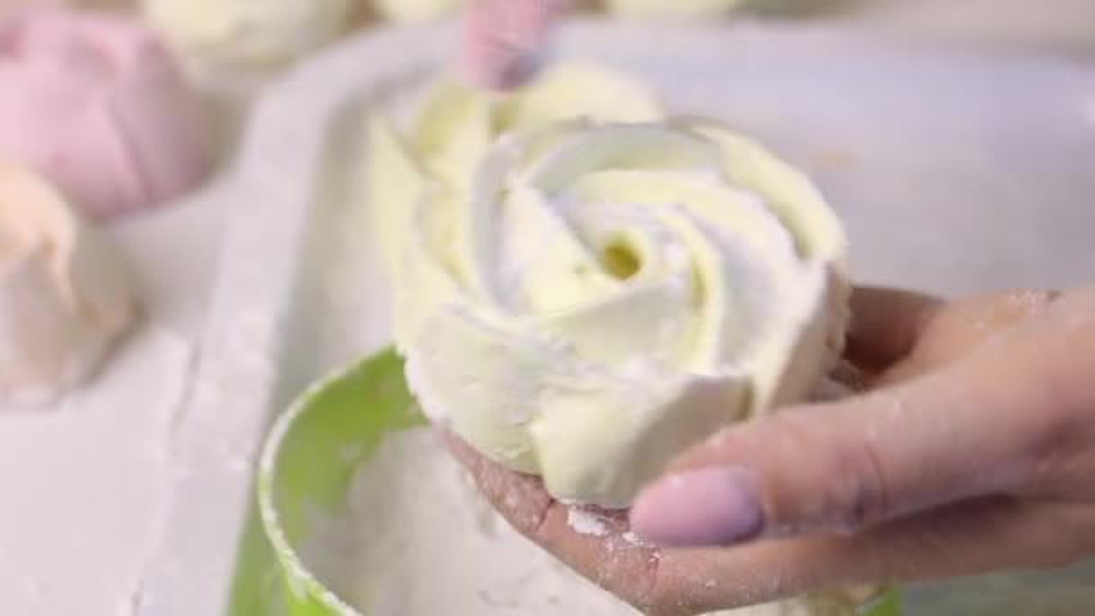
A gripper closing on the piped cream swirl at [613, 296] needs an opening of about 6 centimeters.
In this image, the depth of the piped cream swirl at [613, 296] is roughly 27 centimeters.
